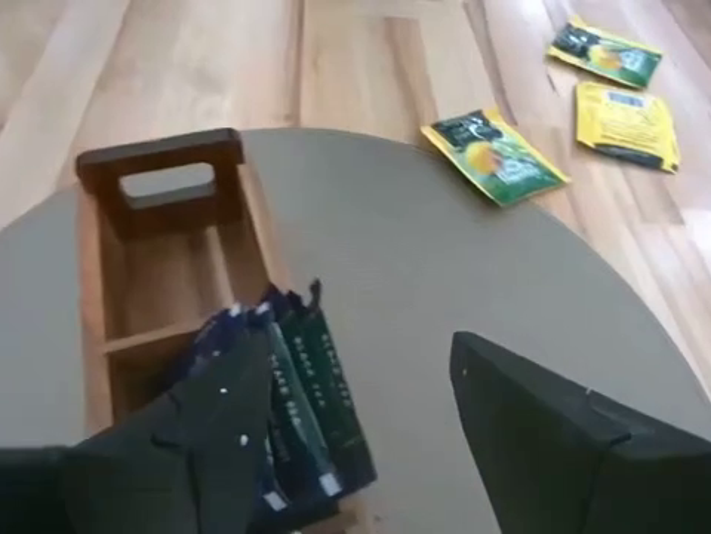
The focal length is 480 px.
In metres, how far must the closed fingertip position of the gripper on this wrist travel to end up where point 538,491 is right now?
0.045

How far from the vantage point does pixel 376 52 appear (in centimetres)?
36.1

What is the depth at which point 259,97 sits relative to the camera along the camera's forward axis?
32.0 centimetres

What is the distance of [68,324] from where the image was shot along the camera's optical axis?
8.45 inches

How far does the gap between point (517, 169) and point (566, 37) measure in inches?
6.73

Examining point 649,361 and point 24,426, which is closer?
point 24,426

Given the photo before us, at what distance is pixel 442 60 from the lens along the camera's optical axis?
36.4 centimetres

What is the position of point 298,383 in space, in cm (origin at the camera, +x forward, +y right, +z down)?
(14.4, -1.7, 3.5)

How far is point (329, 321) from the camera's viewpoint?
0.232 meters

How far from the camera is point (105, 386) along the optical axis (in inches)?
6.06

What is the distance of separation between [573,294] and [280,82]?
0.230m

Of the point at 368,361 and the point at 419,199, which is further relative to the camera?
the point at 419,199

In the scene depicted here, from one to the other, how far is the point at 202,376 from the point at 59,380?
164 millimetres

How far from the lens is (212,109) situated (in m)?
0.308

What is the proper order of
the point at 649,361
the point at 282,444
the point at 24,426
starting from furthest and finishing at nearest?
1. the point at 649,361
2. the point at 24,426
3. the point at 282,444

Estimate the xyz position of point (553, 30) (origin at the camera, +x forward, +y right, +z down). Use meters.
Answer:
(0.403, 0.161, -0.193)

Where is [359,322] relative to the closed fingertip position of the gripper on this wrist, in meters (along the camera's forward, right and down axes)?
(0.124, -0.001, 0.008)

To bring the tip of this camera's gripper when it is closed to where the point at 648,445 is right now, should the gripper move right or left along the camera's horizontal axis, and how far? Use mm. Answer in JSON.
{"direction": "right", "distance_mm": 34}

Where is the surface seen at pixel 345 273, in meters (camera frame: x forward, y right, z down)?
(0.248, -0.005, 0.003)

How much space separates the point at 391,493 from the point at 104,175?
0.176 meters

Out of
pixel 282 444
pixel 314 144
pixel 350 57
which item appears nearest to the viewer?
pixel 282 444

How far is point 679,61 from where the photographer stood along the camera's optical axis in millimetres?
396

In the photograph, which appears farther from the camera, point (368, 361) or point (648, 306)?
point (648, 306)

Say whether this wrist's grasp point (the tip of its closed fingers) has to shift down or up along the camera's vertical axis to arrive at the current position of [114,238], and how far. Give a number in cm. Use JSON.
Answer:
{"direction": "up", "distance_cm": 3.3}

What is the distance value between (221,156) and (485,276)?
0.480ft

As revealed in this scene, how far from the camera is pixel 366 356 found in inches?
8.85

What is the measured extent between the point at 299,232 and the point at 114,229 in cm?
9.2
